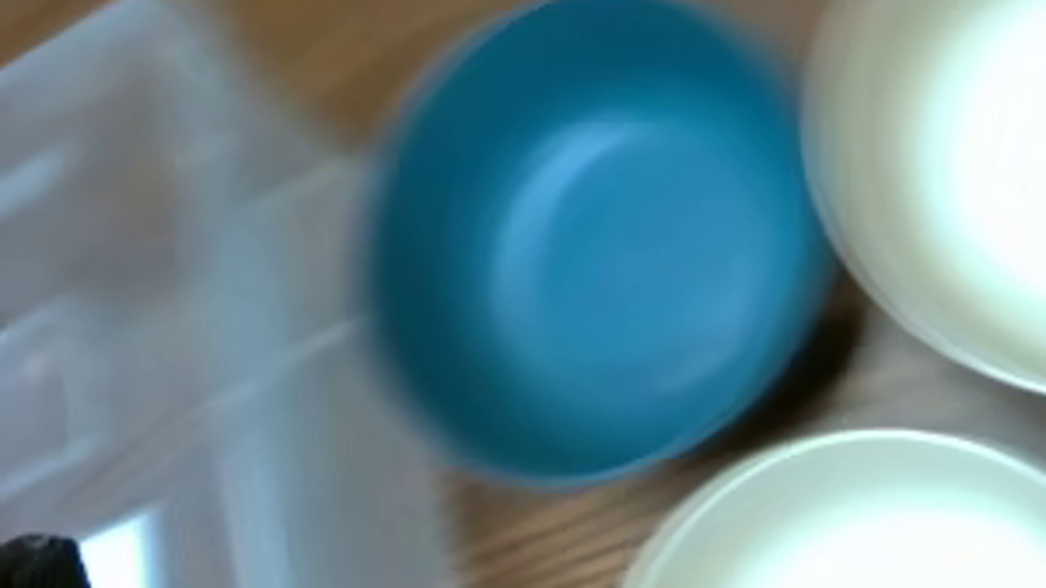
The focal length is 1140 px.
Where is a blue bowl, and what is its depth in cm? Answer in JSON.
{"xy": [603, 264], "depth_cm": 42.8}
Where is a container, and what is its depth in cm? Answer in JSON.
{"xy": [19, 337], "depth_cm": 54.4}
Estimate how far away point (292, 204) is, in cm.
50.0
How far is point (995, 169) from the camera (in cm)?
37.9
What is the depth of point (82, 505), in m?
0.50
